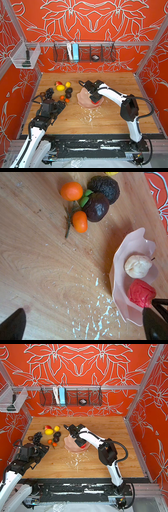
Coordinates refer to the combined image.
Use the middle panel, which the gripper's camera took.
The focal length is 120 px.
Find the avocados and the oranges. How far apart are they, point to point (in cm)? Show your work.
Avocados: pixel (104, 188), depth ≈ 27.1 cm
Oranges: pixel (71, 191), depth ≈ 22.3 cm
Gap in the image plane ≈ 7.3 cm
Depth gap = 27.1 − 22.3 = 4.8 cm
Distance = √(gap in the image plane² + depth gap²) = √(7.3² + 4.8²) = 8.7 cm
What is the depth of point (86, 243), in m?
0.296
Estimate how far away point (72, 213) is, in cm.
25.1
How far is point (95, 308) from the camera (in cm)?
31.4
